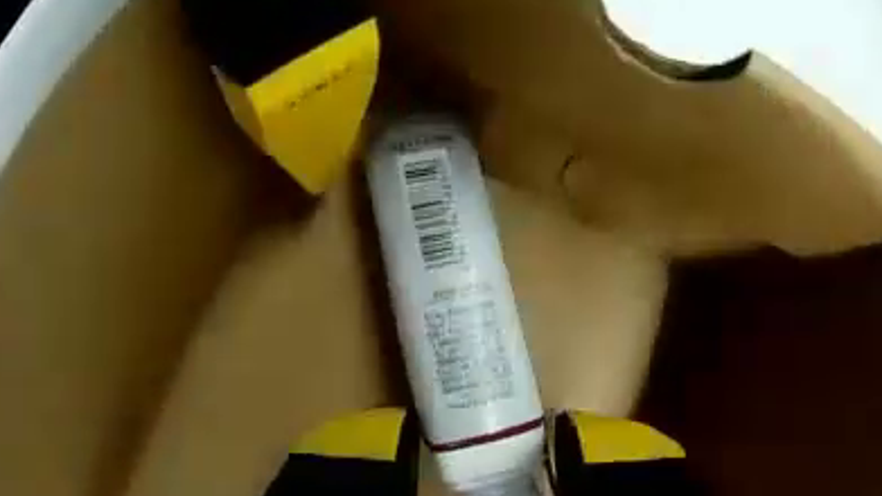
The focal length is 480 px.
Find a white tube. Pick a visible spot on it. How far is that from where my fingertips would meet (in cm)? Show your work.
Where the fingertips would meet: at (506, 395), depth ≈ 12.8 cm
White tube: at (465, 355), depth ≈ 10.8 cm
Ahead = object depth - fingertip depth = 10.8 - 12.8 = -2.0 cm
Right of the fingertips ≈ -1.2 cm
Down from the fingertips ≈ -1.9 cm
Total distance = sqrt(ahead^2 + right^2 + down^2) = sqrt((-2.0)^2 + (-1.2)^2 + (-1.9)^2) = 3.0 cm
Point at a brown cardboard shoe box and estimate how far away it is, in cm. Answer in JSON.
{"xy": [741, 280], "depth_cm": 12.6}
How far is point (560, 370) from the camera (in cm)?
13.5
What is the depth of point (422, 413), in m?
0.11
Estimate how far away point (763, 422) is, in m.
0.09
